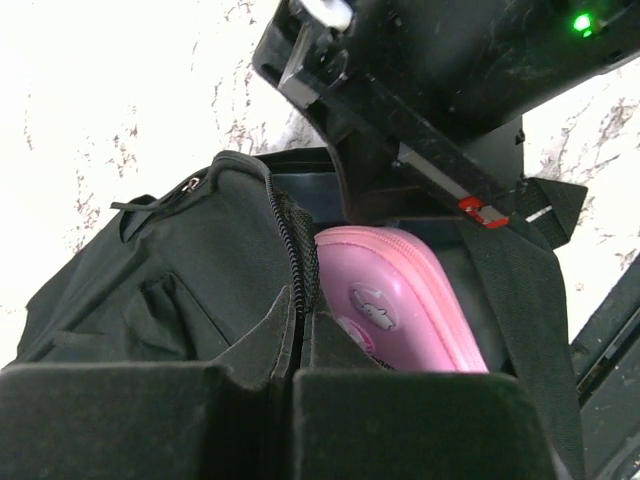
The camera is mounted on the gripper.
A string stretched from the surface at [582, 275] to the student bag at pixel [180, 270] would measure 27.2 cm.
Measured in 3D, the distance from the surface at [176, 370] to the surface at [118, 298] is 24.5 cm.
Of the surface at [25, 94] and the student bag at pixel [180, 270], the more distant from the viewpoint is the surface at [25, 94].
